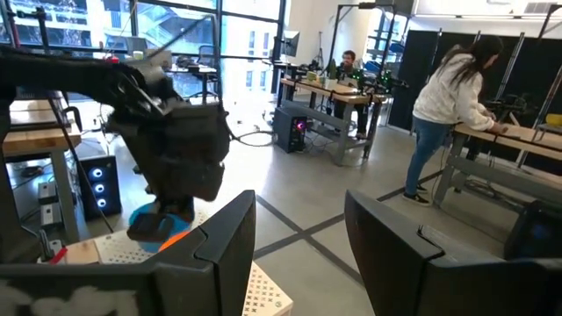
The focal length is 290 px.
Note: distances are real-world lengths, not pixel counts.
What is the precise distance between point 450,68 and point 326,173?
1.60 m

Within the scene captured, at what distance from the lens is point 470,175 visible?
110.79 inches

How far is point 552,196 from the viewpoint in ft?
6.79

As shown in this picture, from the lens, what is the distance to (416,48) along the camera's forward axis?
475.6 cm

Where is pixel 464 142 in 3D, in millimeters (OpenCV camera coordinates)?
(1669, -118, 2563)

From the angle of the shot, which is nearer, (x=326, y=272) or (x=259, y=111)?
(x=326, y=272)

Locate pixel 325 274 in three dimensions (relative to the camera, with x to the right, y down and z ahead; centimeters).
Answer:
(29.4, 76.2, 183.0)

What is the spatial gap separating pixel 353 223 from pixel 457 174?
321.8cm

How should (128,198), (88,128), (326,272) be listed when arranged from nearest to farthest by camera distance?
(326,272), (128,198), (88,128)

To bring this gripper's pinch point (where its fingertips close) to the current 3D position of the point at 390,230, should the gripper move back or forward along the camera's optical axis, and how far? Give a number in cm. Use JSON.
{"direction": "back", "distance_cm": 3.5}

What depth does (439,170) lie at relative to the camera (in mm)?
3658

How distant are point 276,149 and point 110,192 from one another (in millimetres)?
2144

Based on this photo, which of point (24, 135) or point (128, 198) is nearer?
point (24, 135)

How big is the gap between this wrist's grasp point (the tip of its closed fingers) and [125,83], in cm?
29.6

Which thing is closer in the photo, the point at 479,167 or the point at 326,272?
the point at 326,272

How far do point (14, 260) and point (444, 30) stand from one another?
5.41m

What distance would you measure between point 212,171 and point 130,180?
101.44 inches

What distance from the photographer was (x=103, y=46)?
404.3 cm

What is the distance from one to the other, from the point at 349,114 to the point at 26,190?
9.920ft

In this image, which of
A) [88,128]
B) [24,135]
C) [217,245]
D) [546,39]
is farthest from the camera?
[546,39]

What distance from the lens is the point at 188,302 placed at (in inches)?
1.70

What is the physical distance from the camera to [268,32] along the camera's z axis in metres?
5.36

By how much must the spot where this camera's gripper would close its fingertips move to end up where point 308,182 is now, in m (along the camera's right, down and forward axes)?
(0.300, 0.263, 2.944)

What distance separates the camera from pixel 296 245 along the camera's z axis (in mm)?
2057

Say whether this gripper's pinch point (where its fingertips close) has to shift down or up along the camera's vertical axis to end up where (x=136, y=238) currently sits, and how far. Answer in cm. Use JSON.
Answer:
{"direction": "down", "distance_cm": 8.9}

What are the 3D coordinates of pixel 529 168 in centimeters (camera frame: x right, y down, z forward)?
(241.7, 12.0, 272.6)

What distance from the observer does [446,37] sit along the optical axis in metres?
4.39
